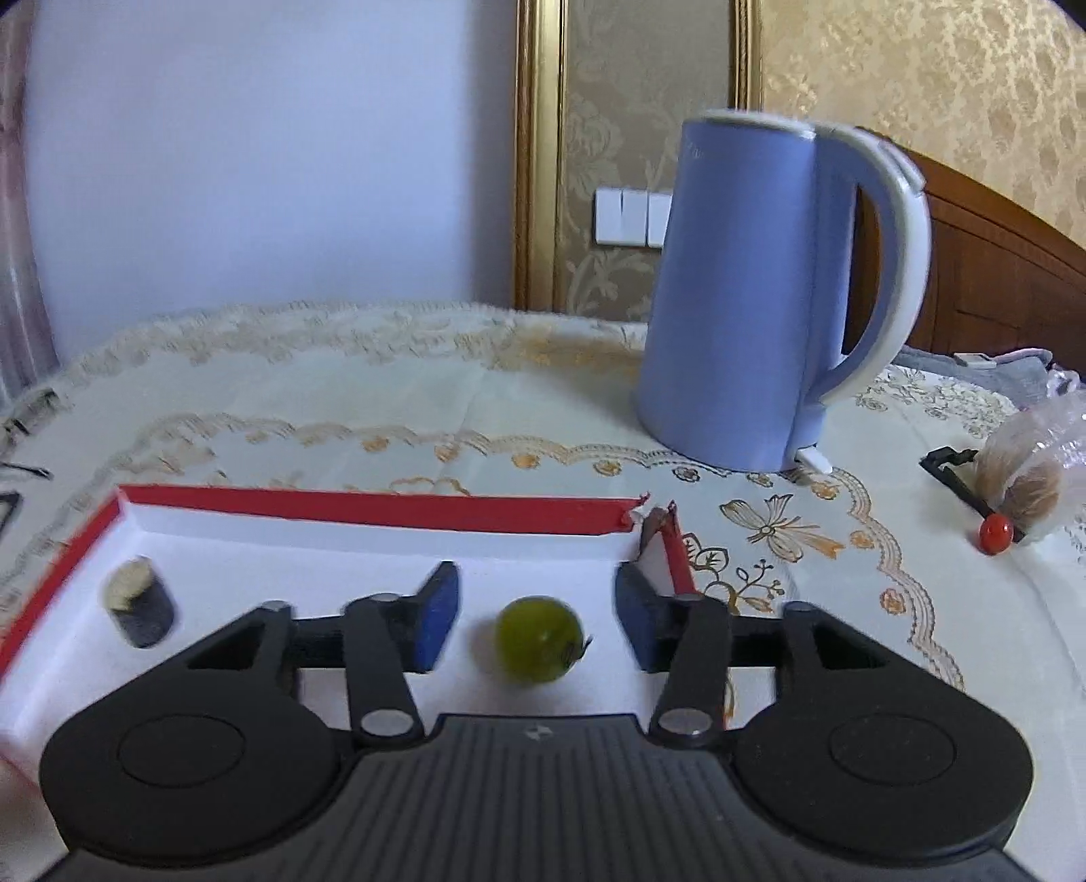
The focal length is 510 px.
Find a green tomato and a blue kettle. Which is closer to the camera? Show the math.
Green tomato: pixel (538, 638), depth: about 17.9 cm
Blue kettle: pixel (754, 299), depth: about 27.4 cm
Depths: 17.9 < 27.4
Closer to the camera: green tomato
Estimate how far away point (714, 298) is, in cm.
28.7
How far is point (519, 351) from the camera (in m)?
0.49
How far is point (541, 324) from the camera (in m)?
0.56
